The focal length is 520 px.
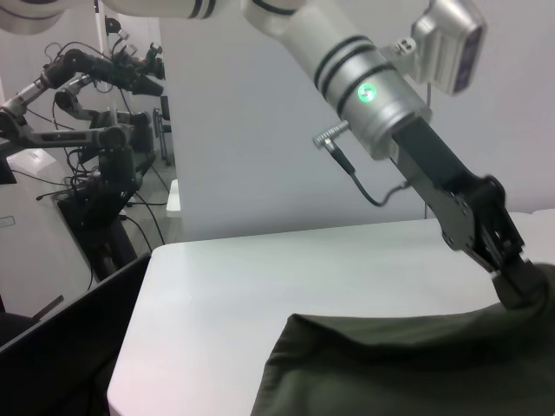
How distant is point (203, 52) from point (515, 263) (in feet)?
1.749

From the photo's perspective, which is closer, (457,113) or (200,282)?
(200,282)

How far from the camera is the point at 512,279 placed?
0.463 metres

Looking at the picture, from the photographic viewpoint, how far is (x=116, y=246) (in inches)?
74.53

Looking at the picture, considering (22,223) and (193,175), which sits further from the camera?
(22,223)

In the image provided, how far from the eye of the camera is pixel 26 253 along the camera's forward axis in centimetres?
181.4

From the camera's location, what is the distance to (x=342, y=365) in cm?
44.2

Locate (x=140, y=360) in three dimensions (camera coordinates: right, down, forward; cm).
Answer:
(-13.2, 14.1, 49.3)

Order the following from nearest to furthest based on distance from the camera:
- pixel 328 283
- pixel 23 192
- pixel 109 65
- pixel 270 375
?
pixel 270 375
pixel 328 283
pixel 109 65
pixel 23 192

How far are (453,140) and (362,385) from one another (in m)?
0.543

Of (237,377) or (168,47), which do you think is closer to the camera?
(237,377)

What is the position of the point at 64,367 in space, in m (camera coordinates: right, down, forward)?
(-0.261, 0.189, 0.635)

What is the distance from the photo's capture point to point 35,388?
1.927 ft

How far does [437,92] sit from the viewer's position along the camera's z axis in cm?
82.3

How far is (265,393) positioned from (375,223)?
19.97 inches

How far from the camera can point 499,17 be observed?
803mm

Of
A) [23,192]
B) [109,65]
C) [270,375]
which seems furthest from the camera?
[23,192]

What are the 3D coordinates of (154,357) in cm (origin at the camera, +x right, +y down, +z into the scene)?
(-12.0, 13.9, 49.7)

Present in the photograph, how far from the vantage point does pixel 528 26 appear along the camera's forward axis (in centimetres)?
81.1

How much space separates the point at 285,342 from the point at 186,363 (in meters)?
0.094

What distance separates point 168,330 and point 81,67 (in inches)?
42.44

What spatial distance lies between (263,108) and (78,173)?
1.133m

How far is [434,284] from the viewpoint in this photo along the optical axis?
0.608 m
